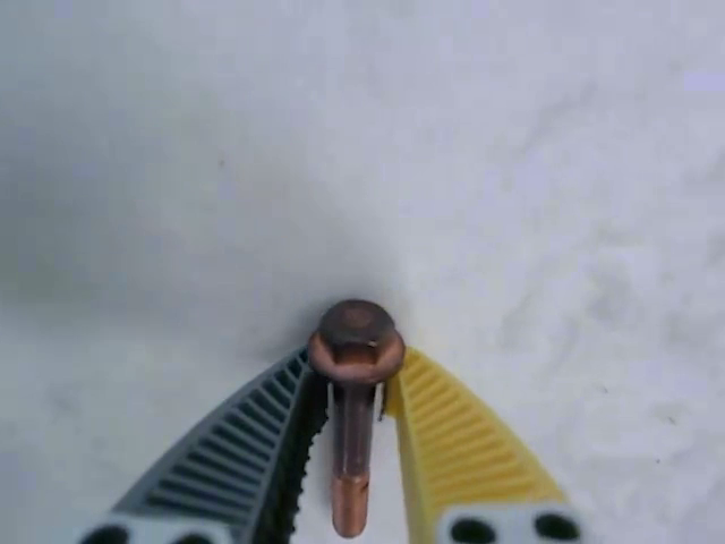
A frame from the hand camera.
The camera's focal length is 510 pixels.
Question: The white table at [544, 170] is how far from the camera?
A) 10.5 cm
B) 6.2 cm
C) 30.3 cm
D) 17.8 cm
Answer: A)

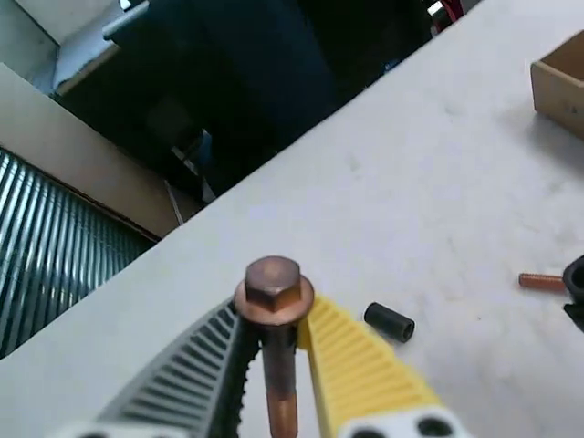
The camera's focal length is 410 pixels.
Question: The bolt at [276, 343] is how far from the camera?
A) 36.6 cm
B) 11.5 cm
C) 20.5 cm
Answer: B)

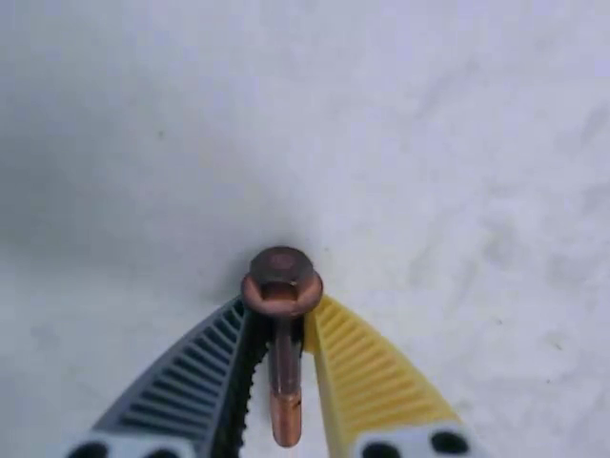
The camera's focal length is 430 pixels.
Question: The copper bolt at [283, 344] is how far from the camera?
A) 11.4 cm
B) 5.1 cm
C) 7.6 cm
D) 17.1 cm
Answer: A)

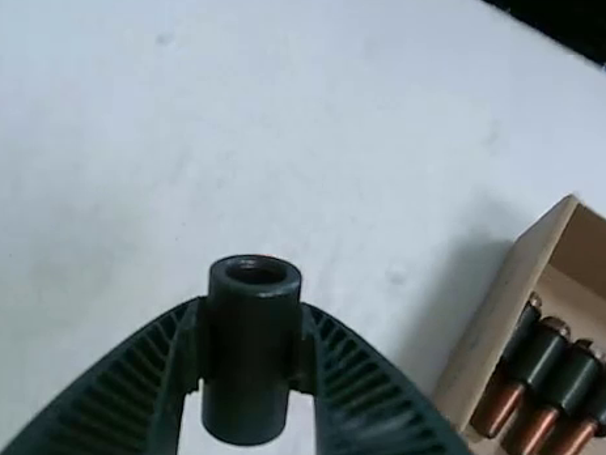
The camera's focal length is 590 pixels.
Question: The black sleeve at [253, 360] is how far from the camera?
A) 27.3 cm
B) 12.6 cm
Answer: B)

